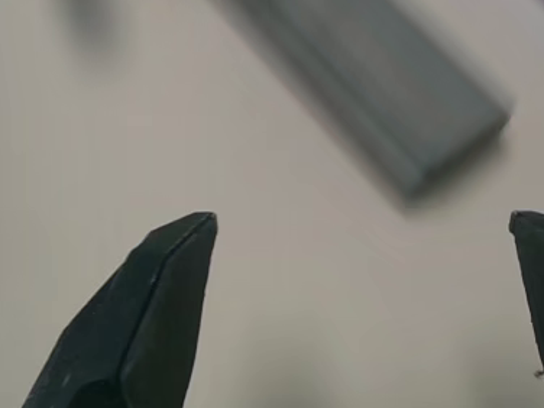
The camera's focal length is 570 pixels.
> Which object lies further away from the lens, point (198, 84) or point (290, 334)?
point (198, 84)
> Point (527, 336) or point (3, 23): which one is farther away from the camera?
point (3, 23)
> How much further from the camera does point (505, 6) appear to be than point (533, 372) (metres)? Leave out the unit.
0.074
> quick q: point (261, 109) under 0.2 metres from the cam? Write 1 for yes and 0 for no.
0
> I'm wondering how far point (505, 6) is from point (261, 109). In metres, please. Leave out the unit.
0.142
